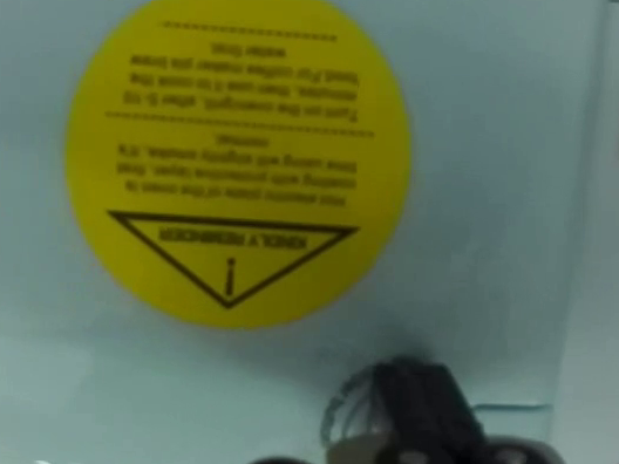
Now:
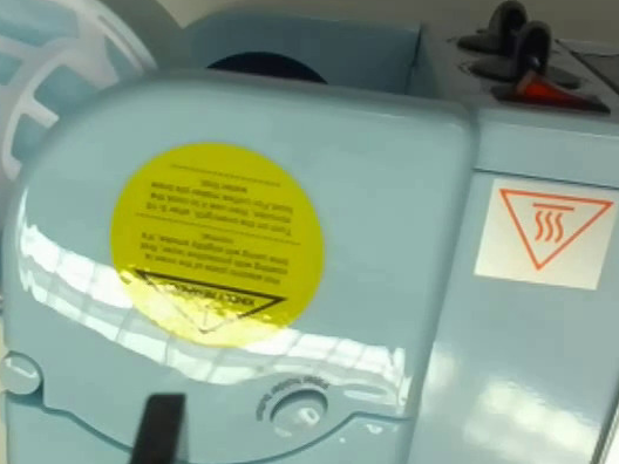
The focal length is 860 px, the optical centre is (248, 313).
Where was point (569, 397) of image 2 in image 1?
out of view
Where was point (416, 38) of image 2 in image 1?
hidden
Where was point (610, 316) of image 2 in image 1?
out of view
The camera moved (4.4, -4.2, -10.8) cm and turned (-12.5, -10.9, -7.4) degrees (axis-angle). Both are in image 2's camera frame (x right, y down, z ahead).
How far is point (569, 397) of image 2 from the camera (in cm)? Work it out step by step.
In image 1: out of view, so can't triangulate
Estimated depth: about 26.8 cm
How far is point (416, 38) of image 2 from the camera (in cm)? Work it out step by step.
In image 1: hidden, so can't triangulate
Estimated depth: about 39.1 cm
